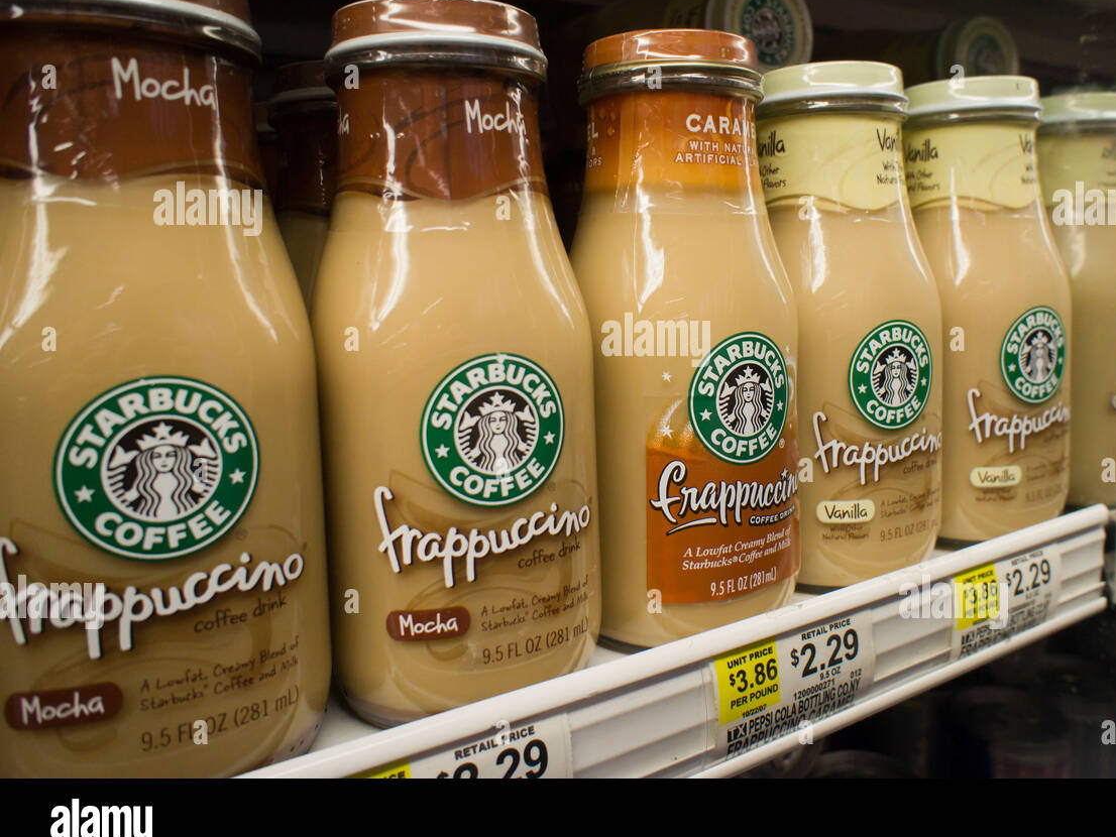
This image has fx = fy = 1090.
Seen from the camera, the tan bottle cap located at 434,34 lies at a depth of 241 mm.
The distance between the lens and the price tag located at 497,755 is 239 mm.
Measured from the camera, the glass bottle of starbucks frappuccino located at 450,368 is 240 mm away.
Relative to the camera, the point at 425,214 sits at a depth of 247 mm.
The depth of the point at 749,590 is 290 mm.
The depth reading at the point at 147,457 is 210 mm.
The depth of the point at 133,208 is 217 mm.
